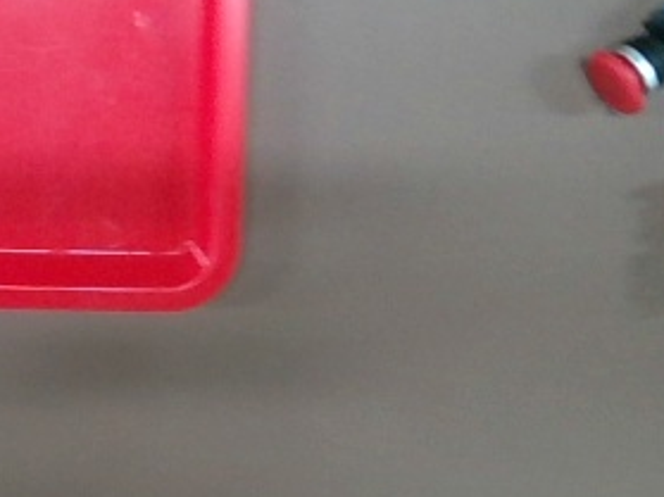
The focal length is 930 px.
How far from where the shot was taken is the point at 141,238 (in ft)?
1.646

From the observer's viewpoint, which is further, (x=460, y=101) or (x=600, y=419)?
(x=600, y=419)

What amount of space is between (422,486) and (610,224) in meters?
0.188

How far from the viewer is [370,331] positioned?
0.541 metres

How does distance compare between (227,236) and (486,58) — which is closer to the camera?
(227,236)

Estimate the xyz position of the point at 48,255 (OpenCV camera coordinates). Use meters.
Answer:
(-0.156, 0.004, 0.493)

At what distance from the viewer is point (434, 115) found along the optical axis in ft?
1.693

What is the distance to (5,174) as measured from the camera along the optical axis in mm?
480

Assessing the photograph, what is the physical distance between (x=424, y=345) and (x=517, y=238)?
8.0cm

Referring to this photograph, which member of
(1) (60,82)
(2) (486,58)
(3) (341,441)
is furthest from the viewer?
(3) (341,441)

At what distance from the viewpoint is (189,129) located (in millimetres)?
492

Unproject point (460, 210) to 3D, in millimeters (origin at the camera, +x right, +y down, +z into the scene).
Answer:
(69, -21, 532)

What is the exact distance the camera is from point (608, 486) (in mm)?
592

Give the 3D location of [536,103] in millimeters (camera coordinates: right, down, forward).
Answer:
(108, -78, 525)

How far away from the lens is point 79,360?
51.5 centimetres

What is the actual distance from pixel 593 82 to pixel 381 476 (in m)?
0.254

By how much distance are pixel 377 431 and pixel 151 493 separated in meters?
0.140

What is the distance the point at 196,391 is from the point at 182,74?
0.181 metres

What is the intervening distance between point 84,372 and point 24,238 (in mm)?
85

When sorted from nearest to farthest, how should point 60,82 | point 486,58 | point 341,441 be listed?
point 60,82 → point 486,58 → point 341,441

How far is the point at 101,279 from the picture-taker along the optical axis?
1.581 feet

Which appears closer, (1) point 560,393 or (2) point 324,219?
(2) point 324,219

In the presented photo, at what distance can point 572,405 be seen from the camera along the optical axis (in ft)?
1.886
